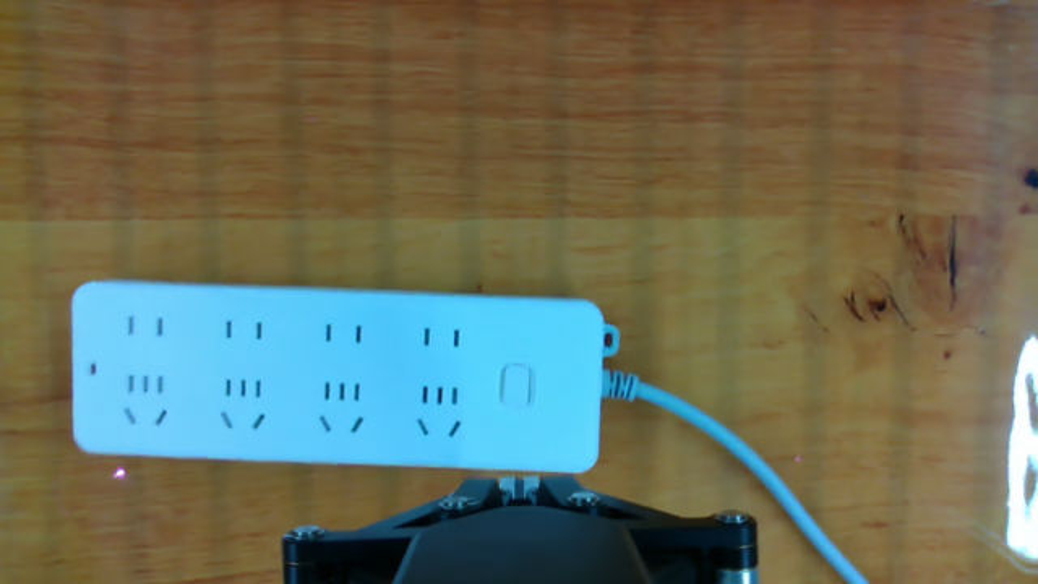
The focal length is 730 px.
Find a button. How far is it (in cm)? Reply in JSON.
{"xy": [516, 375], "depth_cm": 31.0}
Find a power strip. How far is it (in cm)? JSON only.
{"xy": [229, 372], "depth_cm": 31.0}
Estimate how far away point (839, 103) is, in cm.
33.0
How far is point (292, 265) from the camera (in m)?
0.336
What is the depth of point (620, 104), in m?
0.330
